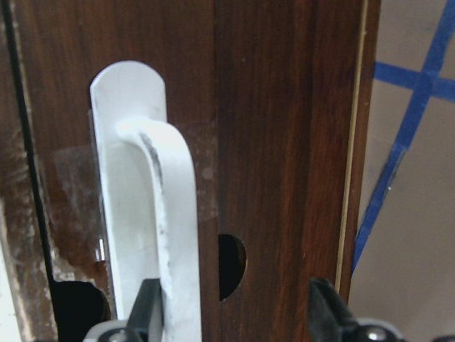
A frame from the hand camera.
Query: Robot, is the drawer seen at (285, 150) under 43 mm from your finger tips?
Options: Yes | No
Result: No
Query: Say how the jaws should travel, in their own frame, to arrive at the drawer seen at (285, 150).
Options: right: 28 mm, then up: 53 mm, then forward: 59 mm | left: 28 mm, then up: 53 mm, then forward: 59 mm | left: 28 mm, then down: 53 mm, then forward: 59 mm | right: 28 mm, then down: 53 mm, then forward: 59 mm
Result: right: 28 mm, then up: 53 mm, then forward: 59 mm
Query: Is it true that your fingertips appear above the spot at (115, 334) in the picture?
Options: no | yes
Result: yes
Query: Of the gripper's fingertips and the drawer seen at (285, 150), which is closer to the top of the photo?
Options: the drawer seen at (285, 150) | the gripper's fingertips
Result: the drawer seen at (285, 150)
